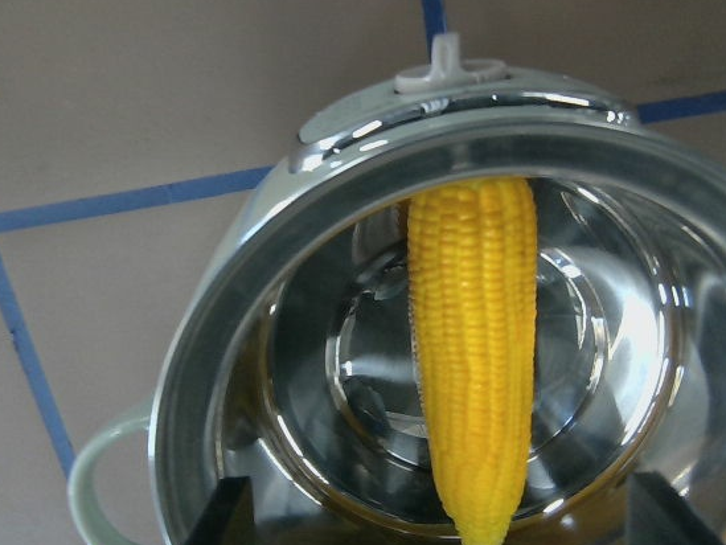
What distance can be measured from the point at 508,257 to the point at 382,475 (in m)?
0.134

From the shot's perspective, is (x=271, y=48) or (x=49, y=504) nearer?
(x=271, y=48)

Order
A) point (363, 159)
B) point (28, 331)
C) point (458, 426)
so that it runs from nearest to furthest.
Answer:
point (363, 159) → point (458, 426) → point (28, 331)

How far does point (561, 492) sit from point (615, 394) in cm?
5.3

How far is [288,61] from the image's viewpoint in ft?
0.948

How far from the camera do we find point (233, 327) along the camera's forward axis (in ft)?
0.631

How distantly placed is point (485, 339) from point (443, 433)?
48 millimetres

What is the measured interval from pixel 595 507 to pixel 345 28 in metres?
0.251

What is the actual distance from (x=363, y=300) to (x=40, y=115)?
0.178 m

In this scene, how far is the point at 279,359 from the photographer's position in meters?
0.264

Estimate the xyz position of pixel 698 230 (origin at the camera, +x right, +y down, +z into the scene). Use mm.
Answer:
(111, -14, 197)

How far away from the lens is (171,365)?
0.190 m

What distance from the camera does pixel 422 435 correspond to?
0.995 ft

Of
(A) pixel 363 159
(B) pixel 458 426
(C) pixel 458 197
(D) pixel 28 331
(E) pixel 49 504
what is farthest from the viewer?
(E) pixel 49 504

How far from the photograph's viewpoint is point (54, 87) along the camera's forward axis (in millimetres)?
293

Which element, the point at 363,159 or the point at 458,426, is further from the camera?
the point at 458,426

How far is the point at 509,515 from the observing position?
10.50 inches

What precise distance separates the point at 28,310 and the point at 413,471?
8.55 inches

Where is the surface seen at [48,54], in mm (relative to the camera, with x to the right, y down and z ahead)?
(-146, -101, 289)

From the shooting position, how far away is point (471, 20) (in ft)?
0.929

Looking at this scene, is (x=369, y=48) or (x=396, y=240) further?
(x=369, y=48)

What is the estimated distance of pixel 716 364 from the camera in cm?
24.1

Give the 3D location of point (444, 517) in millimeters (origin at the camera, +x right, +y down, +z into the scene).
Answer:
(39, 117, 291)
